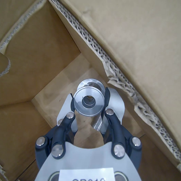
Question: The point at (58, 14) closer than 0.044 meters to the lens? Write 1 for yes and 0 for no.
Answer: 0

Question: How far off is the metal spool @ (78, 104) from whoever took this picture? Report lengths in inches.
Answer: approximately 4.2 inches

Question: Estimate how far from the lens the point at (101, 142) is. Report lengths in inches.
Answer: approximately 9.3 inches

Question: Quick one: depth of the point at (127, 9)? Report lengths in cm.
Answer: approximately 6.9 centimeters

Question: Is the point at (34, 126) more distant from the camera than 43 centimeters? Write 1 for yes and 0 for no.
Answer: 0

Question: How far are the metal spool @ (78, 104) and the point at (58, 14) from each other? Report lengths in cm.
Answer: approximately 11.3 centimeters

